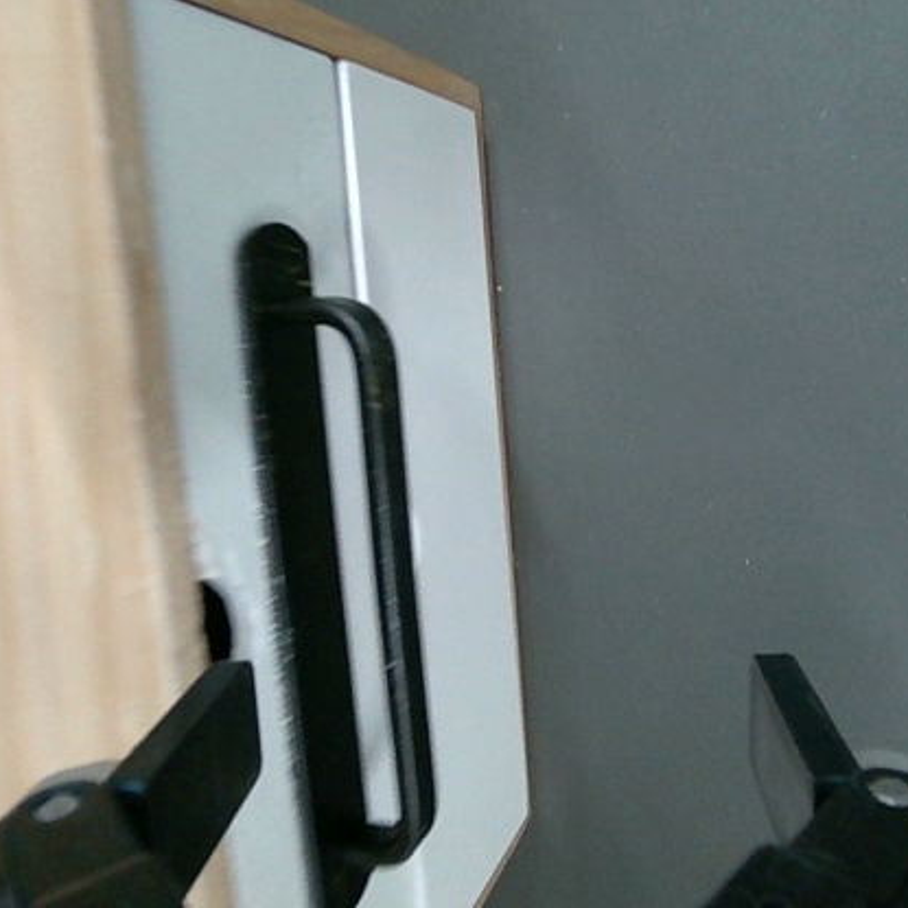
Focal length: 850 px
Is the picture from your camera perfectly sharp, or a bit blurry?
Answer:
A bit blurry
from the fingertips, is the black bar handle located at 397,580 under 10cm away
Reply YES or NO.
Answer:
YES
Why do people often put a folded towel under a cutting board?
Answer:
To stop it slipping
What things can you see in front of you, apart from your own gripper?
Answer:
White panels, black handle, wooden edges, grey surface
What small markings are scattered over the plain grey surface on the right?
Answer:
Specks
